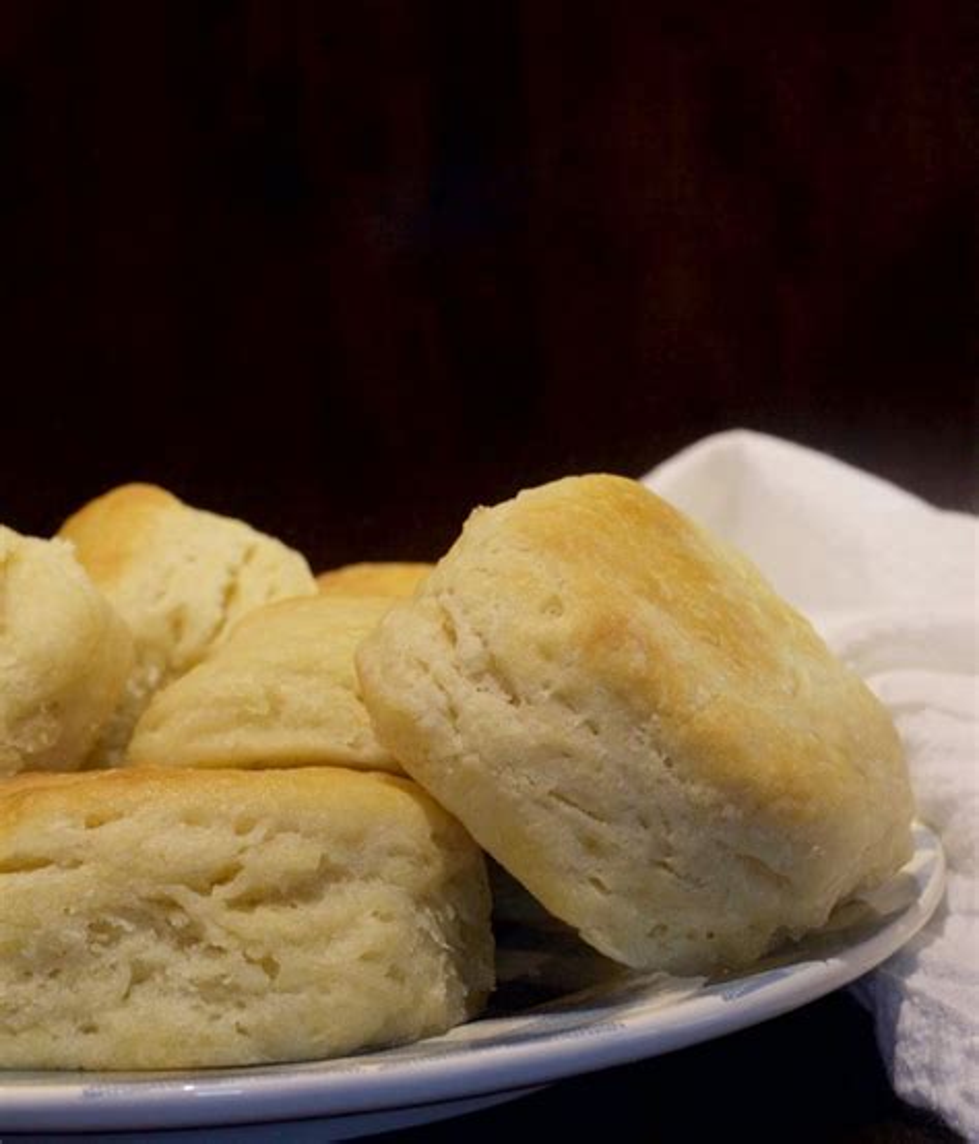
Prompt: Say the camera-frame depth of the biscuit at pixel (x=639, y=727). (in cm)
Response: 27.7 cm

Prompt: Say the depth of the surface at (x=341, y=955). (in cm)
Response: 27.2 cm

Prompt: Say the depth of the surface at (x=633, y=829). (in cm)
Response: 27.7 cm

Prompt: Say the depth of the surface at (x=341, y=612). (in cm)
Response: 32.4 cm

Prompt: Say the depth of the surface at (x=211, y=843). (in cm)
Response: 27.0 cm

